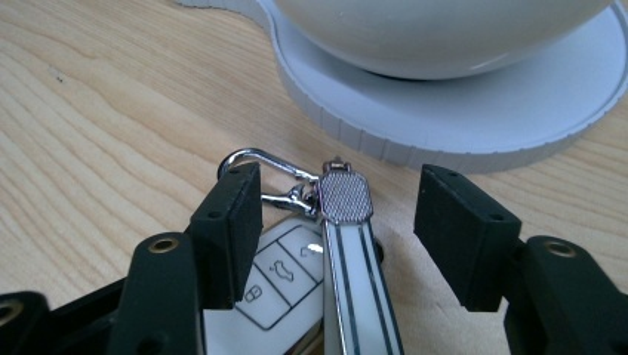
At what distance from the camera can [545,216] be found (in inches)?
4.79

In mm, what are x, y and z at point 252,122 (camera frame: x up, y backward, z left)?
(26, -151, 28)

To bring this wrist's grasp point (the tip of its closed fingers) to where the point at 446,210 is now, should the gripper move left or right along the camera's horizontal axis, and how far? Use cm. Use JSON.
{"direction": "right", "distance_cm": 2.5}

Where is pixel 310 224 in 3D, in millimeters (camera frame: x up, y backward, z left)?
(-15, -102, 1)

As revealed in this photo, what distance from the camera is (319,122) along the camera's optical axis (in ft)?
0.475

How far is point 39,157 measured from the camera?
5.79 inches

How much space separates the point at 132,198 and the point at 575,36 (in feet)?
0.690

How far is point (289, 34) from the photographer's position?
158 mm

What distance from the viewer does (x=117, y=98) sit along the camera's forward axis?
0.531 feet

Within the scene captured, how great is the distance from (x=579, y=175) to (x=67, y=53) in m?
0.261

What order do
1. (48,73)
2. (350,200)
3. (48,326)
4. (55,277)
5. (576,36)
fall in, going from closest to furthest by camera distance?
1. (48,326)
2. (350,200)
3. (55,277)
4. (576,36)
5. (48,73)

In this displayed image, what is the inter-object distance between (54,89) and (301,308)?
0.173 meters

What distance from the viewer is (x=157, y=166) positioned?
0.464ft

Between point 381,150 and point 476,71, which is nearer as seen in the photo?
point 476,71

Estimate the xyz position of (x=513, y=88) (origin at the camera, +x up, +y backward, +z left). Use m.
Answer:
(0.037, -0.134, -0.084)

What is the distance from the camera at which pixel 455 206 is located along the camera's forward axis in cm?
7.8

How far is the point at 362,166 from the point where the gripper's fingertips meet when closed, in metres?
0.029

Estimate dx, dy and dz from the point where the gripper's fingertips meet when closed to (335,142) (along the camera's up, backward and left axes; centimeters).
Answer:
(2.2, -3.0, -0.1)

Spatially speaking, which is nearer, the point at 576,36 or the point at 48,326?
the point at 48,326

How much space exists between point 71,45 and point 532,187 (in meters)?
0.246

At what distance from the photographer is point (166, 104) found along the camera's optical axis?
0.520 feet

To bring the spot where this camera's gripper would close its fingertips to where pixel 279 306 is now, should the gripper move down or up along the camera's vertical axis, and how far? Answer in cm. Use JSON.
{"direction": "down", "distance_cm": 3.1}

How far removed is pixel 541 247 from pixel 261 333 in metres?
0.073

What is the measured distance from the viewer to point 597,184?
12.7 cm

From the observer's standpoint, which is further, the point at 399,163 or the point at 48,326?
the point at 399,163

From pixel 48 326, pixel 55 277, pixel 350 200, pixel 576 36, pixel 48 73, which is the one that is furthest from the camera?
pixel 48 73

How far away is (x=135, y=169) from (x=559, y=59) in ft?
0.633
